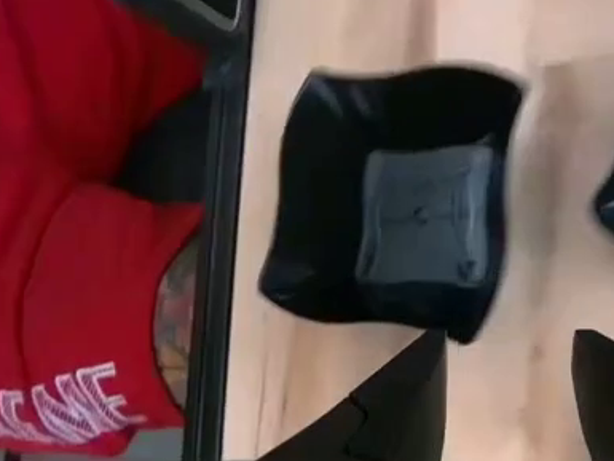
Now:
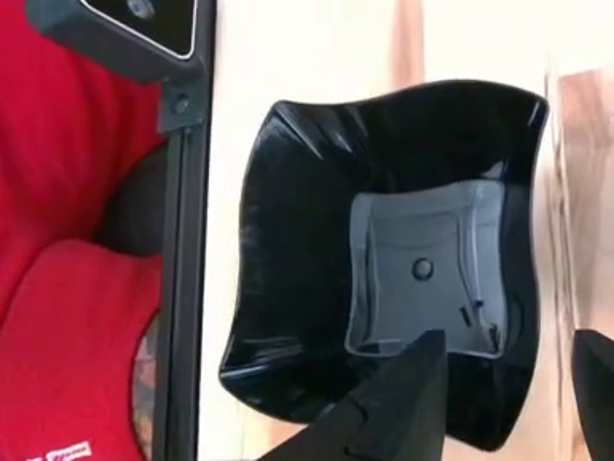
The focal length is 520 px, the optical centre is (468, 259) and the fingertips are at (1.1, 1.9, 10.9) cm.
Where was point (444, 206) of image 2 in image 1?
[442, 164]
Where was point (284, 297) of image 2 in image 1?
[311, 231]
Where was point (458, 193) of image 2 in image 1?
[454, 155]
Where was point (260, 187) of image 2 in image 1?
[296, 139]
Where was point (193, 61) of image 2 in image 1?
[237, 31]
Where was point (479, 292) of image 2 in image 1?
[465, 236]
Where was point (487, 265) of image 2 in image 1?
[473, 214]
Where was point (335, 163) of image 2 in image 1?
[356, 125]
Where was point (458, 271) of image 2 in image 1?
[450, 218]
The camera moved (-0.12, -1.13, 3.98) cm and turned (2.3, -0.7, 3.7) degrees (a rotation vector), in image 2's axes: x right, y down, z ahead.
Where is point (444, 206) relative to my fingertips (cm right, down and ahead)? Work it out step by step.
Match in image 1: (442, 164)
Lens distortion: small
Without the rotation = (442, 164) rotated by (-2.3, 0.7, -3.7) degrees = (443, 187)
Parallax in y = 187 − 206 = -19 px
Pixels from centre = 187 − 259 = -72 px
Depth = (focal length × move down − pixels from centre × move ahead) / parallax = (520 × (-1.13) − (-72) × 3.98) / (-19) = (-587.6 − (-286.56)) / (-19) = -301.04 / (-19) = 15.8 cm
Right of the camera = (x − centre x) × depth / focal length = (444 − 468) × 15.8 / 520 = -0.7 cm
Down from the camera = (y − centre y) × depth / focal length = (206 − 259) × 15.8 / 520 = -1.6 cm
From the fingertips = (right, down, depth) − fingertips = (-0.7, -1.6, 15.8) − (1.1, 1.9, 10.9) = (-1.8, -3.5, 4.9) cm
Between the fingers? no
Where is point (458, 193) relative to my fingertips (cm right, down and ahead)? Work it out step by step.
Match in image 1: (454, 155)
Lens distortion: small
Without the rotation = (454, 155) rotated by (-2.3, 0.7, -3.7) degrees = (454, 177)
Parallax in y = 177 − 193 = -16 px
Pixels from centre = 177 − 259 = -82 px
Depth = (focal length × move down − pixels from centre × move ahead) / parallax = (520 × (-1.13) − (-82) × 3.98) / (-16) = (-587.6 − (-326.36)) / (-16) = -261.24 / (-16) = 16.3 cm
Right of the camera = (x − centre x) × depth / focal length = (458 − 468) × 16.3 / 520 = -0.3 cm
Down from the camera = (y − centre y) × depth / focal length = (193 − 259) × 16.3 / 520 = -2.1 cm
From the fingertips = (right, down, depth) − fingertips = (-0.3, -2.1, 16.3) − (1.1, 1.9, 10.9) = (-1.4, -4.0, 5.4) cm
Between the fingers? no
